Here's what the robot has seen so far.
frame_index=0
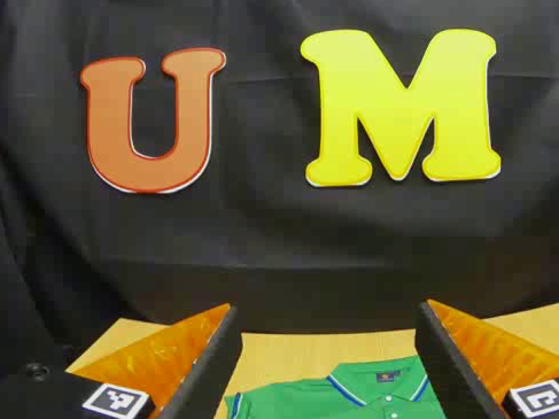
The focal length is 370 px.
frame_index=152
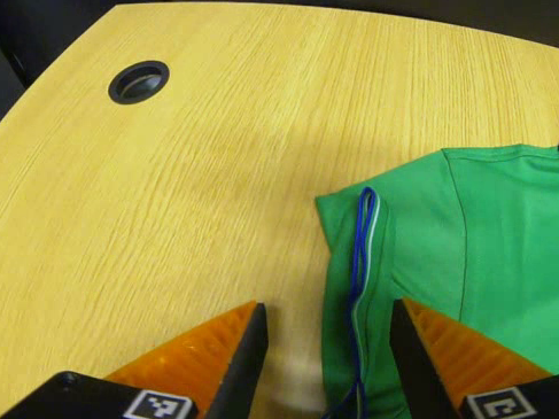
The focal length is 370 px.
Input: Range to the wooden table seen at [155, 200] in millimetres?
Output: 209 mm.
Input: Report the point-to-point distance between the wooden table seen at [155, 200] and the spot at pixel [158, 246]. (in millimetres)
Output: Close to 33 mm.
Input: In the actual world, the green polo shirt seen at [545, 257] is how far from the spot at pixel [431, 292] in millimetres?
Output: Somewhere around 71 mm.
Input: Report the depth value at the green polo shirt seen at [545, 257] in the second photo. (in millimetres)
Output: It's roughly 161 mm from the lens.
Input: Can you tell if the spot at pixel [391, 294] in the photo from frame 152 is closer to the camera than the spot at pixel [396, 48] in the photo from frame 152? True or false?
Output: true
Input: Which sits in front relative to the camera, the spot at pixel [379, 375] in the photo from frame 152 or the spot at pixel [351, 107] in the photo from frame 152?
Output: I'd say the spot at pixel [379, 375] in the photo from frame 152.
